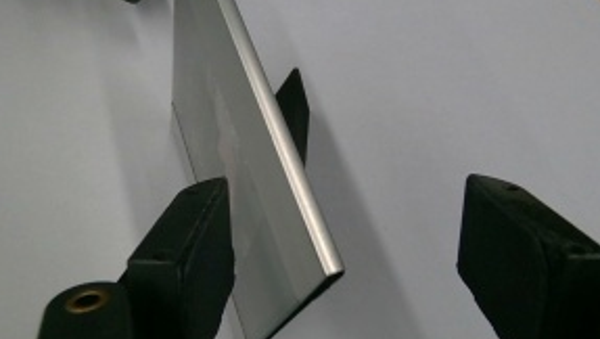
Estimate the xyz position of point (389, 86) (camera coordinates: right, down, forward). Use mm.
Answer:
(65, -60, 331)

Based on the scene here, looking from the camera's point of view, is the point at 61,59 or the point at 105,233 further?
the point at 61,59

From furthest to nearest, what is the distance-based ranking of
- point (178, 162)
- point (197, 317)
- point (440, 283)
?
point (178, 162) > point (440, 283) > point (197, 317)

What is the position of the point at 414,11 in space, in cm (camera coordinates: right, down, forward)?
(9.2, -12.6, 36.3)

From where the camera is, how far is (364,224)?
283 mm

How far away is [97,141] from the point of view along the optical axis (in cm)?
30.2

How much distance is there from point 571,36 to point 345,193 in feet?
0.767

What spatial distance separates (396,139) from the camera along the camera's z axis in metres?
0.312

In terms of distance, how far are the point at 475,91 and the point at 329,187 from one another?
13.6cm

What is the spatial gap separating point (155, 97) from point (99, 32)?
2.89 inches

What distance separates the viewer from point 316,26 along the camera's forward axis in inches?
13.86

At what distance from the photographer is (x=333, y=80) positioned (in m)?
0.331

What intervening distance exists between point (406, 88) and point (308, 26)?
0.090 metres

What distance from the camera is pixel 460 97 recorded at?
0.329 meters

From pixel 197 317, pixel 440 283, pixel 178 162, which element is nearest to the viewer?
pixel 197 317

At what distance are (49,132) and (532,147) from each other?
328mm

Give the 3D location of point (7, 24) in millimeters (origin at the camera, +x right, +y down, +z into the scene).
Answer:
(-216, -107, 339)

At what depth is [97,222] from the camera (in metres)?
0.278

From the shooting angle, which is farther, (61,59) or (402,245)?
(61,59)

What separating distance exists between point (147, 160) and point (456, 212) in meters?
0.203

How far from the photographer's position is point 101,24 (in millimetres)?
342

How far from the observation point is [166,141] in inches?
11.95

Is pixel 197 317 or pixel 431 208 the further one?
pixel 431 208
